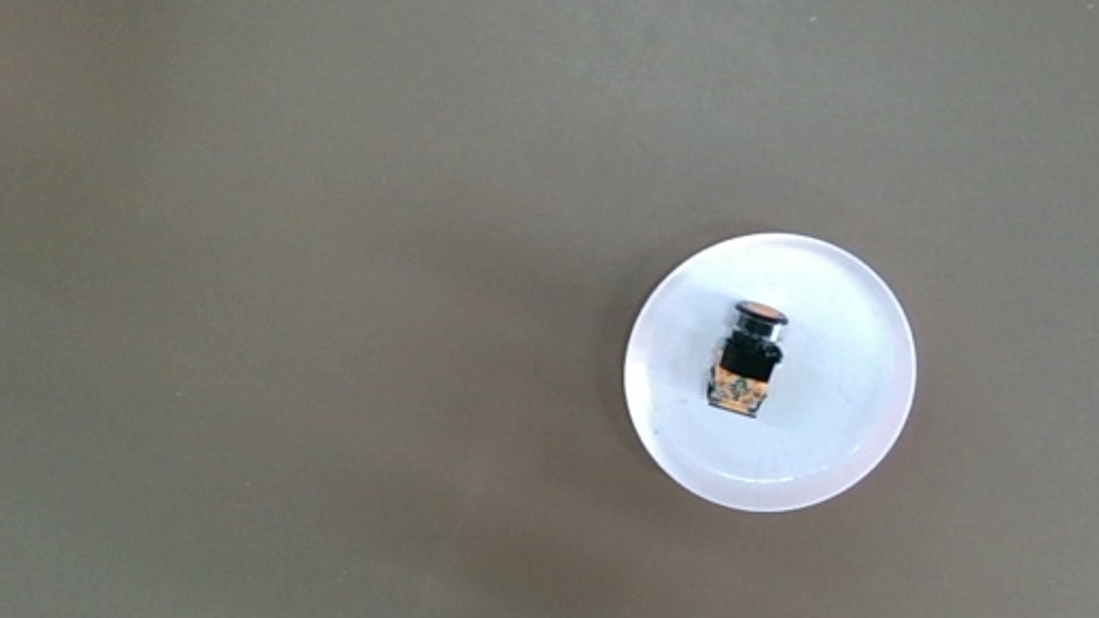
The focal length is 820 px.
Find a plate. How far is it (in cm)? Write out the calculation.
Pixel: (830, 421)
Opposite edges: (624, 372), (915, 372)
Apparent size = 915 - 624 = 291 px
True size: about 18.7 cm
Depth = focal length * true size / apparent size = 820 * 18.7 / 291 = 52.7 cm
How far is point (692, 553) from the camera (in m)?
0.583
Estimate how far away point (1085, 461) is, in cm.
54.8
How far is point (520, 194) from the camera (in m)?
0.527
